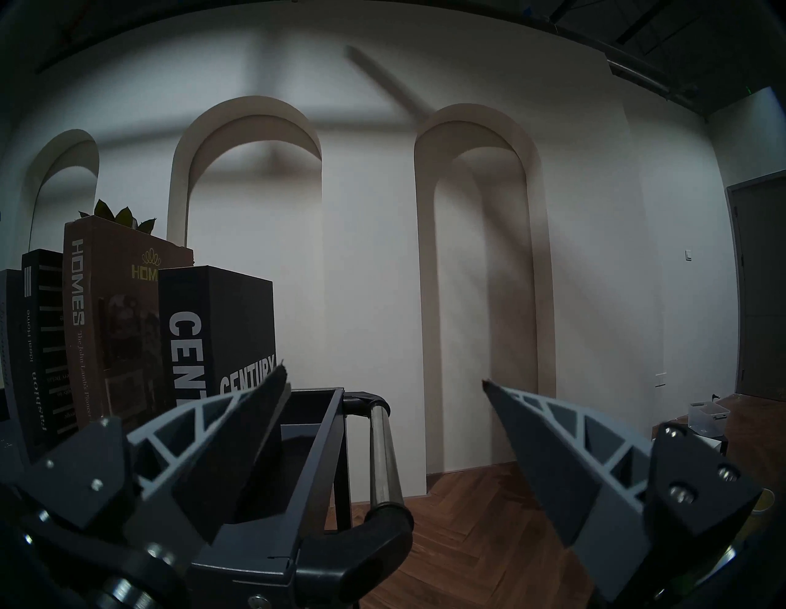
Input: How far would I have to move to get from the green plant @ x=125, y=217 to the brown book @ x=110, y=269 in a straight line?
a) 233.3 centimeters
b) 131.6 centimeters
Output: b)
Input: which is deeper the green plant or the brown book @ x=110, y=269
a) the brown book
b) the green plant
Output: b)
